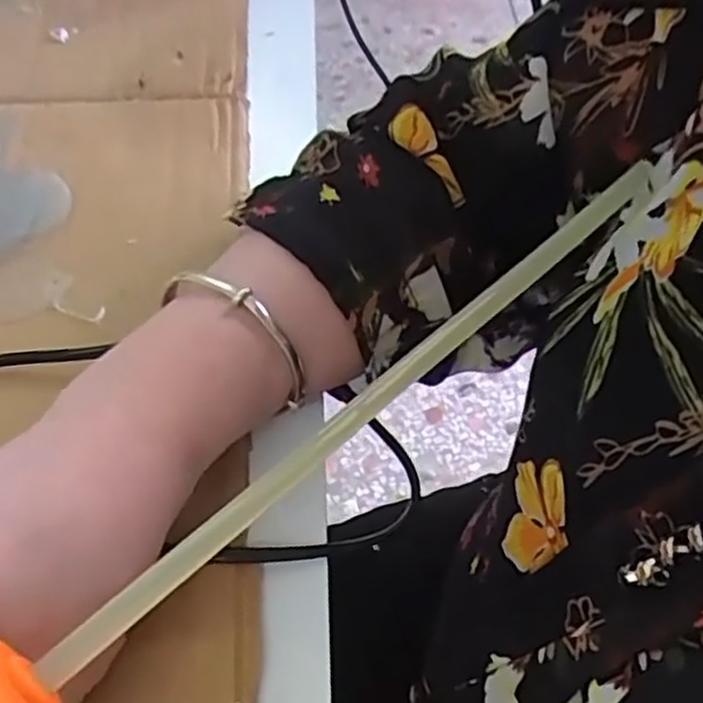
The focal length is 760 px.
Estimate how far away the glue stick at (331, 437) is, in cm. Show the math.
Opposite edges: (40, 682), (658, 172)
True size: about 20.5 cm
Apparent size = sqrt((658 - 40)^2 + (682 - 172)^2) = 801 px
Distance from the camera = focal length * true size / apparent size = 760 * 20.5 / 801 = 19.5 cm
